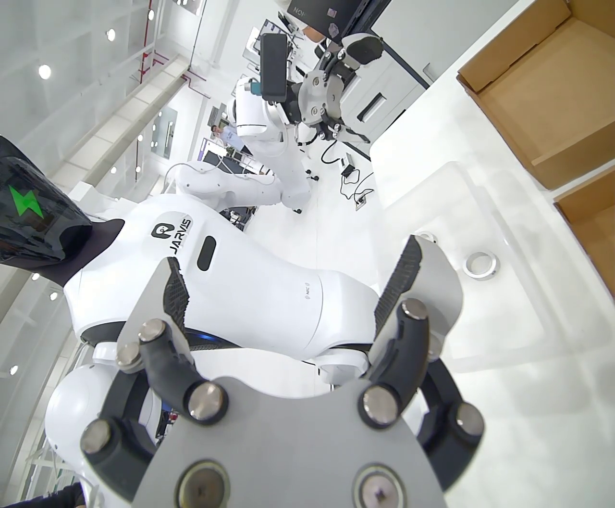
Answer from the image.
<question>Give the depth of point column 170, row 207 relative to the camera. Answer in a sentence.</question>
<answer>Measured from the camera, point column 170, row 207 is 40.8 centimeters away.</answer>
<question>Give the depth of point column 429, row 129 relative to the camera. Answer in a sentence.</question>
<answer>Measured from the camera, point column 429, row 129 is 56.2 centimeters away.</answer>
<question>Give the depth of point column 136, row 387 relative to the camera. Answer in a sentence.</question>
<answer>Measured from the camera, point column 136, row 387 is 7.3 centimeters away.</answer>
